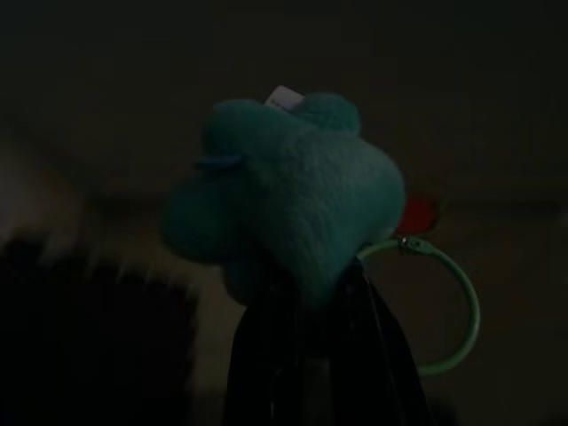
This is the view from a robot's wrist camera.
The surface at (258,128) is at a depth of 10.4 centimeters.
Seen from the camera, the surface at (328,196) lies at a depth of 8.5 centimeters.
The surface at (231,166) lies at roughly 10.4 centimeters from the camera.
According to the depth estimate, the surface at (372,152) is 10.0 centimeters from the camera.
